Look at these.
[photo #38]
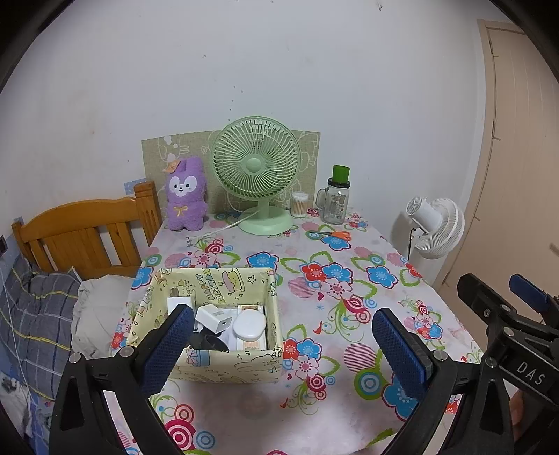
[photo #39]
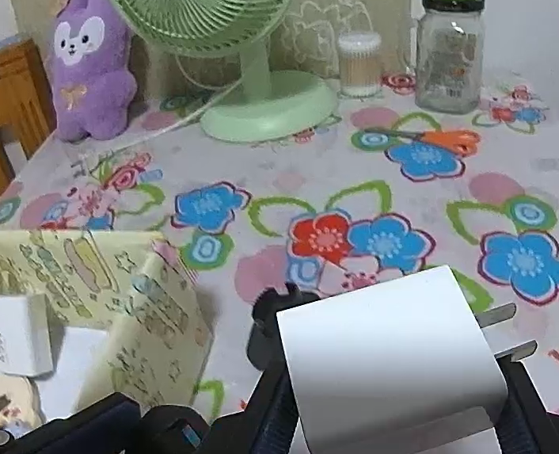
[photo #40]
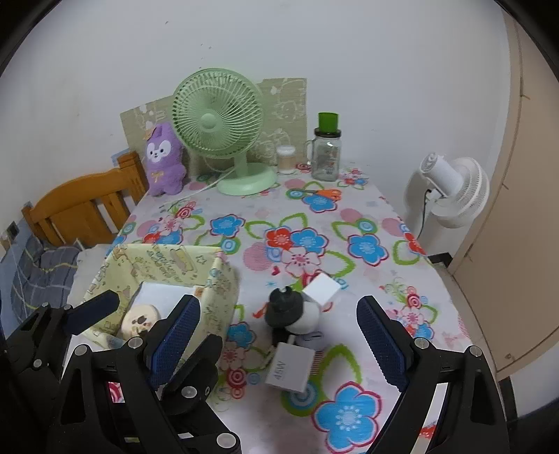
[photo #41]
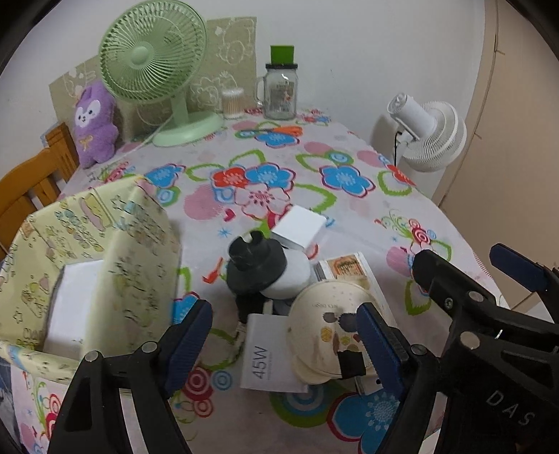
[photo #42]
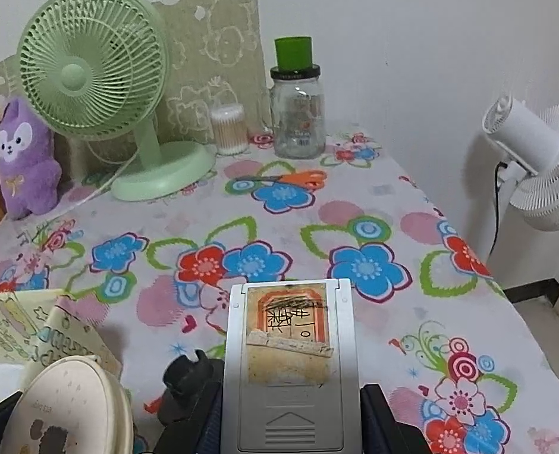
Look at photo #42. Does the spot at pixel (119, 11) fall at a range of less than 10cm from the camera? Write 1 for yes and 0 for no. 0
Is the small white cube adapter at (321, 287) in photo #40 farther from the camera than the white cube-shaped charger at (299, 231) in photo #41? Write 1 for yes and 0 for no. 1
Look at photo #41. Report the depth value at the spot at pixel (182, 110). 41.2cm
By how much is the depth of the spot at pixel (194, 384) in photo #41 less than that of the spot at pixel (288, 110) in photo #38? 46.1cm
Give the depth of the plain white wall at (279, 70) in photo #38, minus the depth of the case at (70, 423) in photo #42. 41.7cm
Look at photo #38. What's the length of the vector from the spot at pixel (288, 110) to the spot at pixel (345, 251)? 47.1cm
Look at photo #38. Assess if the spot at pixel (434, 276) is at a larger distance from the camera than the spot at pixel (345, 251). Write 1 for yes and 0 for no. 1
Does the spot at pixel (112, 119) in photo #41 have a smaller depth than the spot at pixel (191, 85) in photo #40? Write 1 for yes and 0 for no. 0
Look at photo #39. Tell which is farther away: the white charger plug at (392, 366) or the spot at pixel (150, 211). The spot at pixel (150, 211)
